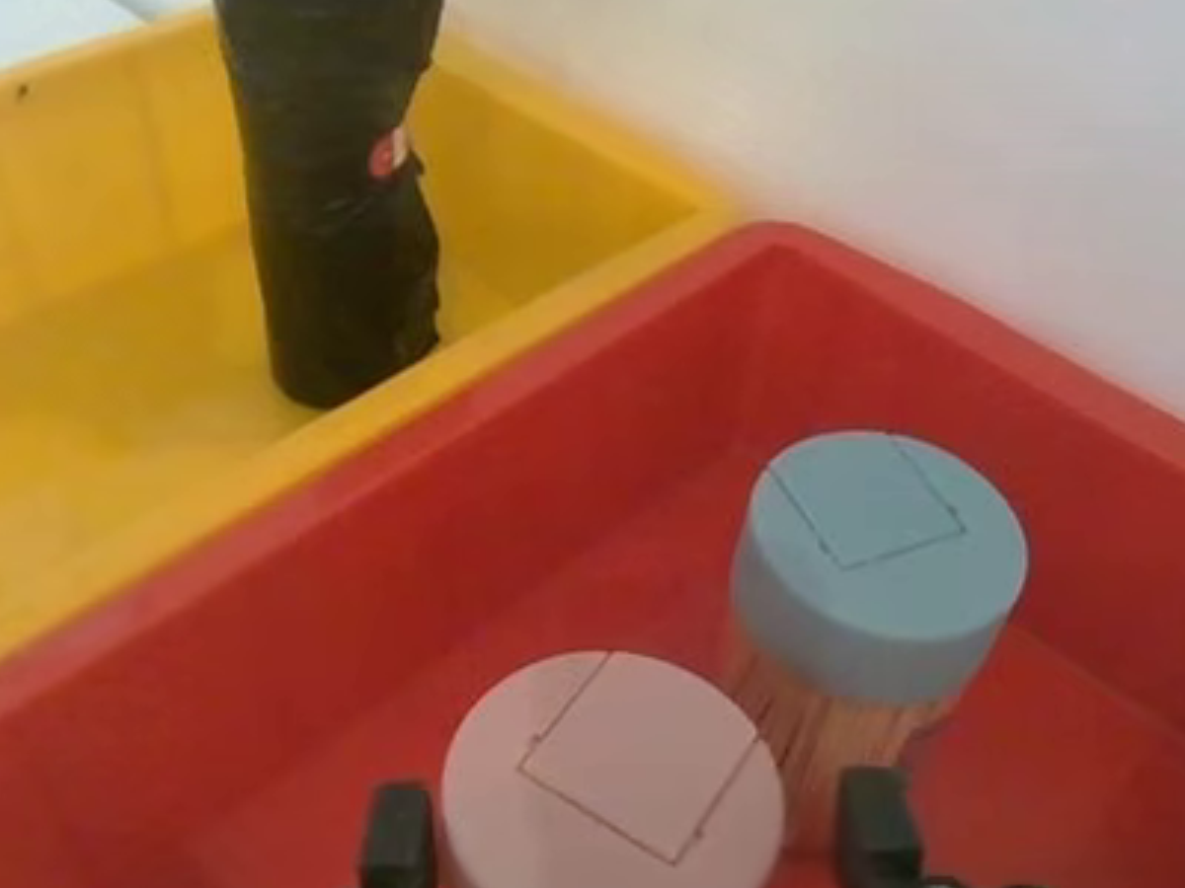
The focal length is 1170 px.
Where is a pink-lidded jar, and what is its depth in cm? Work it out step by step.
Position in the image: (611, 791)
Edges: (448, 868), (776, 850)
Size in pixels = √((776 − 448)² + (868 − 850)²) = 328 px
Actual size ≈ 4.2 cm
Distance from the camera = focal length × actual size / size in pixels = 1170 × 4.2 / 328 = 15.0 cm
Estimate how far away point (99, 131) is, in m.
0.305
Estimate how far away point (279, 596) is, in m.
0.208
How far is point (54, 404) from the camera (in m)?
0.296
